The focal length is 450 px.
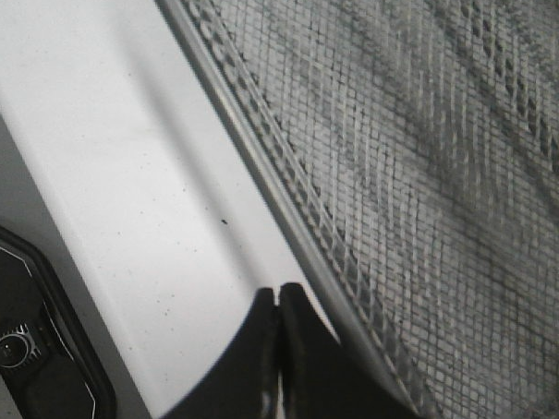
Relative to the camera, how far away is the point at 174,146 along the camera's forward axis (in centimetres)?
19.8

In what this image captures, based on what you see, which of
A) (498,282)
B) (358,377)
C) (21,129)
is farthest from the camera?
(498,282)

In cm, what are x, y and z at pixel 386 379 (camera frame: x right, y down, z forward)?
(4.5, 7.2, 19.7)

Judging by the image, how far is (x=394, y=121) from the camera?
0.212 meters

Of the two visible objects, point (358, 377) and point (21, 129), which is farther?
point (21, 129)

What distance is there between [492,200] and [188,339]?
15.1 cm

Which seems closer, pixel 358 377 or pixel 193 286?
pixel 358 377

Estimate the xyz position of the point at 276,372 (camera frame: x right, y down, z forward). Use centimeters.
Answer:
(0.0, 2.9, 8.1)

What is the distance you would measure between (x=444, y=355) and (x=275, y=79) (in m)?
0.144

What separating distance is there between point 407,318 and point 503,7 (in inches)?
6.26

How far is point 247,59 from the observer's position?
20.8cm

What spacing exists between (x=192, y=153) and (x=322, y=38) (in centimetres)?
8.2

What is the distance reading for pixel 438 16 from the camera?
22.1cm

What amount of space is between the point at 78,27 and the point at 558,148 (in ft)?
0.752

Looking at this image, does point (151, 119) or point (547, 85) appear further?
point (547, 85)

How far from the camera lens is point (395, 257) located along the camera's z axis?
0.672 ft

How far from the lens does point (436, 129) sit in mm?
215

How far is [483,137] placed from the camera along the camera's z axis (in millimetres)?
218

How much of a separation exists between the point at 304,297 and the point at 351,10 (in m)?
0.162

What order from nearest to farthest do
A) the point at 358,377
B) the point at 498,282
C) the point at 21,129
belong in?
the point at 358,377, the point at 21,129, the point at 498,282

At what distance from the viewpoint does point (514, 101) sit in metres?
0.220

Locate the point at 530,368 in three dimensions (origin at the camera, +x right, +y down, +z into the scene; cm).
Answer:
(11.3, 7.1, 20.9)

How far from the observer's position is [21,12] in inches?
7.75
